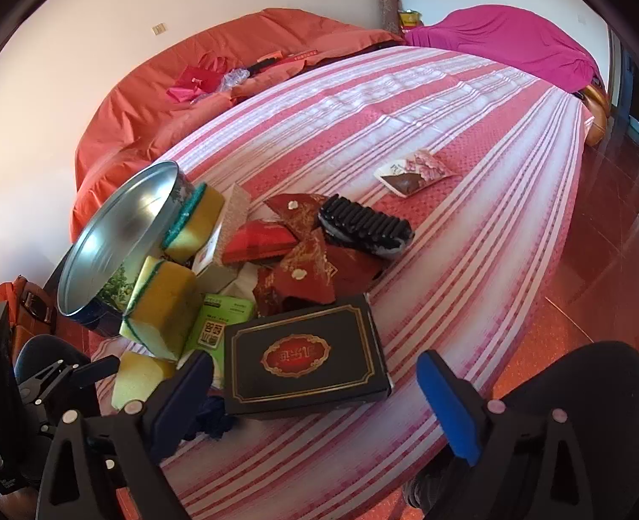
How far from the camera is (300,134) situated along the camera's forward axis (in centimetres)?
37.7

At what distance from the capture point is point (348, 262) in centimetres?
17.5

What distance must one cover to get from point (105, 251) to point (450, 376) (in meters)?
0.498

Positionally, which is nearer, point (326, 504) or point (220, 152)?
point (326, 504)

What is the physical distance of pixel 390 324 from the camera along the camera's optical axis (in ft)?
0.566

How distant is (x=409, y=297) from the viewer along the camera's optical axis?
180mm

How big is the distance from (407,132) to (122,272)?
0.381m

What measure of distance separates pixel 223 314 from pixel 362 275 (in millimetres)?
103

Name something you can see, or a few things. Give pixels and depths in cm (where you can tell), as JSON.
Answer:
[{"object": "black brush", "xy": [363, 227], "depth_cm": 17.3}, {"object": "red floor", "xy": [608, 244]}, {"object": "green tissue pack", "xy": [219, 325]}, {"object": "black box", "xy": [308, 359]}, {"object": "striped bed cover", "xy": [448, 117], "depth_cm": 32.4}, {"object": "snack packet", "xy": [418, 172], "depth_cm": 23.3}]

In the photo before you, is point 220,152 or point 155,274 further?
point 220,152

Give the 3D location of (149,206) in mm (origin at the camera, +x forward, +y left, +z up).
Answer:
(363, 284, 96)

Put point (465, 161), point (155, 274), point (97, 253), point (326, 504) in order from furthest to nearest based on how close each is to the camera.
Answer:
point (97, 253) > point (465, 161) > point (155, 274) > point (326, 504)

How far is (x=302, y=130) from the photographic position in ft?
1.260

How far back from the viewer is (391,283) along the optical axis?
0.626 feet

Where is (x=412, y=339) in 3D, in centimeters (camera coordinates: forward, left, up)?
(16.1, -6.3, -5.3)

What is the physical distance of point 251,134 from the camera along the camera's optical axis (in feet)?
1.421

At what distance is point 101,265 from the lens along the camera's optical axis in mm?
325

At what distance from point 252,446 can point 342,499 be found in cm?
7.2
